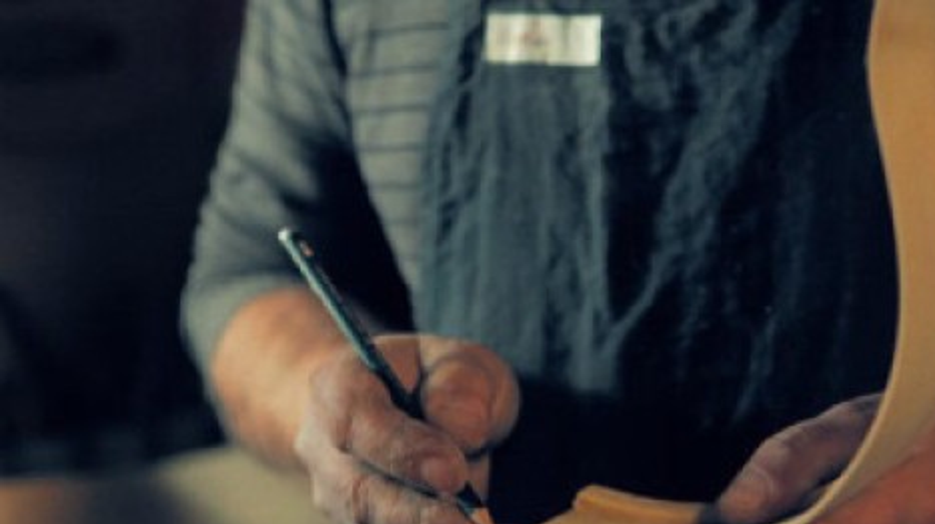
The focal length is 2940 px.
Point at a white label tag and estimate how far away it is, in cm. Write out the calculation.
Location: (543, 39)
Edges: (485, 39), (599, 41)
Size in pixels = √((599 − 485)² + (41 − 39)²) = 114 px
True size ≈ 5.9 cm
Depth = focal length × true size ÷ size in pixels = 2940 × 5.9 ÷ 114 = 152.2 cm
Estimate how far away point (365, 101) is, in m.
1.641
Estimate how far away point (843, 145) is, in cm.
145.1
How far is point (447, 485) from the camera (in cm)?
134.7
